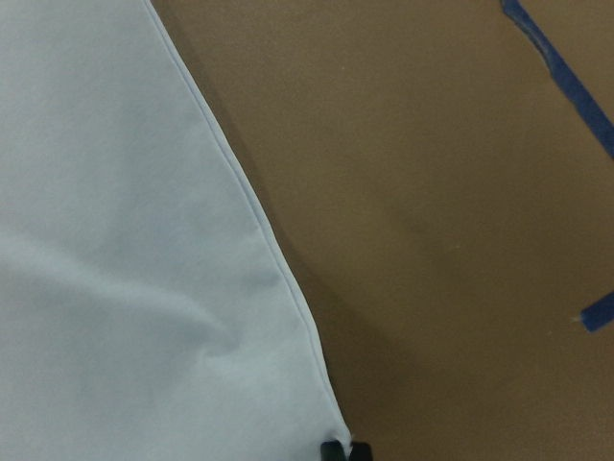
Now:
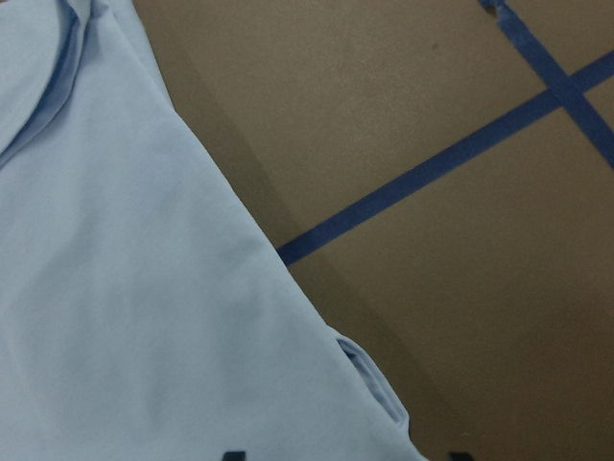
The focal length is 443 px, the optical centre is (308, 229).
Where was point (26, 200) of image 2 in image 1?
out of view
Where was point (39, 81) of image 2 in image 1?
out of view
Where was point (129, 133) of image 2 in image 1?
out of view
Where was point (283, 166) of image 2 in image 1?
out of view
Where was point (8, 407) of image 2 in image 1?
out of view
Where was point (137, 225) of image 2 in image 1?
out of view
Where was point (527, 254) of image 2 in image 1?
out of view
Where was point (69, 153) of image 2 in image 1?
out of view
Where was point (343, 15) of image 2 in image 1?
out of view
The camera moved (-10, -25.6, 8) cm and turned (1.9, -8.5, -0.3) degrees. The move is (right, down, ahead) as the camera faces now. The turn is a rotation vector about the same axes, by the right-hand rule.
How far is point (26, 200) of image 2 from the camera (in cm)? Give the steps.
In image 1: out of view, so can't triangulate
Estimated depth ≈ 24.4 cm
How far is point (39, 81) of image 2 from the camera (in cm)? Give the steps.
In image 1: out of view, so can't triangulate
Estimated depth ≈ 25.9 cm
